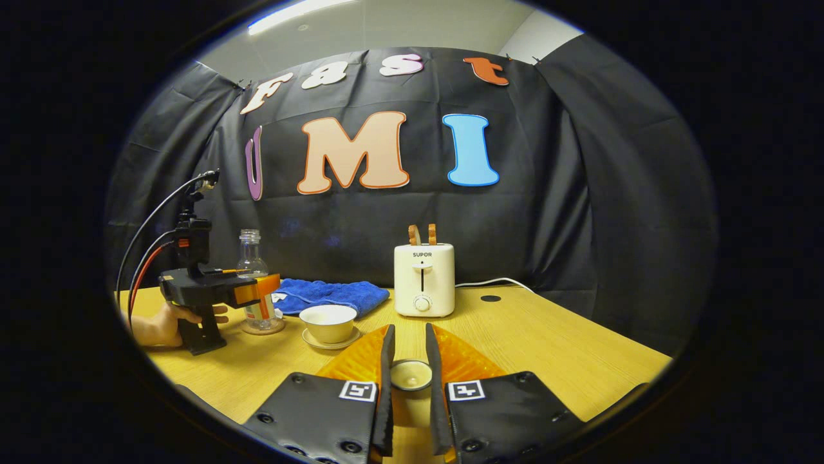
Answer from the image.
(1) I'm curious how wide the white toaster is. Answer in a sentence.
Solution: The real-world width of the white toaster is close to 12.4 cm.
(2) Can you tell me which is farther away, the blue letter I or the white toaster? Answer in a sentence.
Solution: Looking at the blue letter I and the white toaster, the one further back is the blue letter I.
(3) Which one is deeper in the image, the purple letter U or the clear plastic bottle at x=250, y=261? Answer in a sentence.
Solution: Looking at the clear plastic bottle at x=250, y=261 and the purple letter U, the one further back is the purple letter U.
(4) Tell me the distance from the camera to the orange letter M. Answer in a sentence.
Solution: From the viewpoint of this photo, the orange letter M is 60.3 cm away.
